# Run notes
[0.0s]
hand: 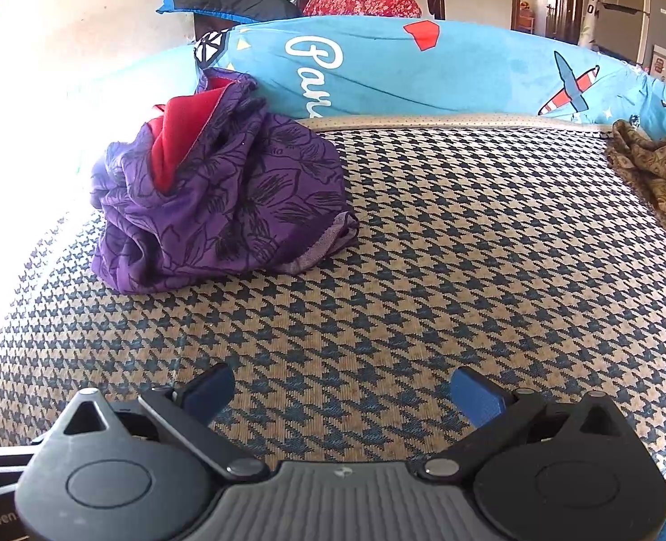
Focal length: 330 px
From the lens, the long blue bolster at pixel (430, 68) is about 444 mm away.
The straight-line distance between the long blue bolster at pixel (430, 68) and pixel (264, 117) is 291 mm.
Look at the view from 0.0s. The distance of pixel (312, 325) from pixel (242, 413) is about 85 mm.
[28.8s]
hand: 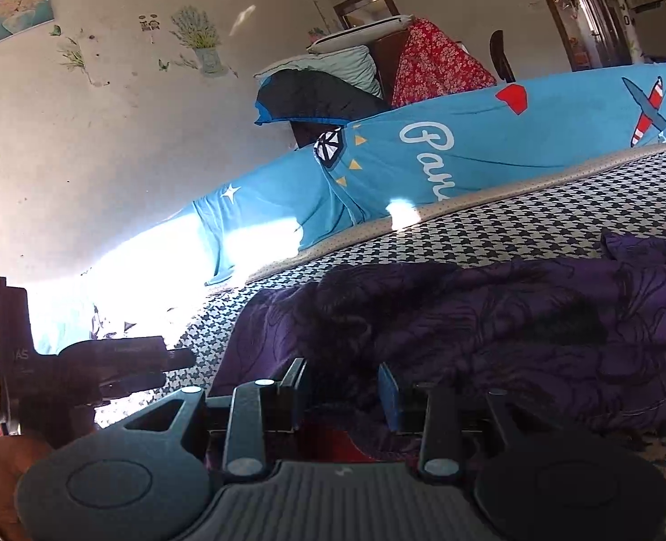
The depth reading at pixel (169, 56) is 1135 mm.
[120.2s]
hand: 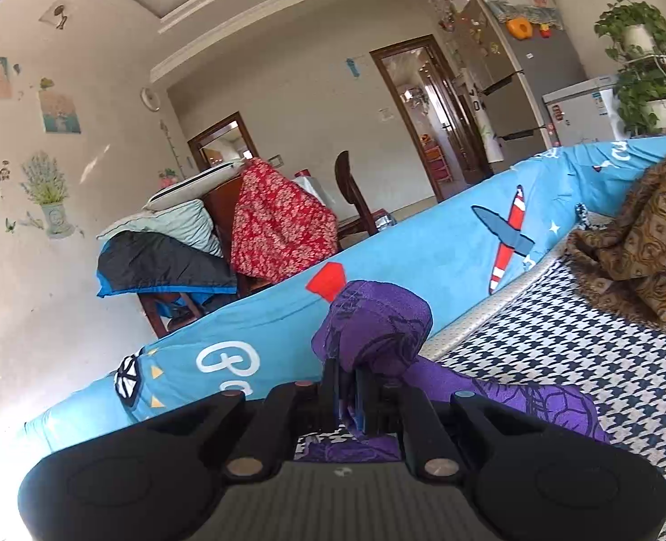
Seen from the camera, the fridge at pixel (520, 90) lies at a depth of 1572 mm.
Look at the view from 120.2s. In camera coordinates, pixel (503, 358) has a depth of 357 mm.
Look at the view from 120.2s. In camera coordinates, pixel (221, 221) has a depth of 1279 mm.
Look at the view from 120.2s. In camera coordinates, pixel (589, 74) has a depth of 1414 mm.
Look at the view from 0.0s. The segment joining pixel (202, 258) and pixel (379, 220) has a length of 168 mm.
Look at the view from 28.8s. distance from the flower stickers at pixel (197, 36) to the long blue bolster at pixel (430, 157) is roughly 1486 mm
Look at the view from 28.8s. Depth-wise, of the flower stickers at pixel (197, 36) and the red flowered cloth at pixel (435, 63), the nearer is the red flowered cloth.
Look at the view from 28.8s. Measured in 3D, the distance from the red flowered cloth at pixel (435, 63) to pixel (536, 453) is 1377 mm.
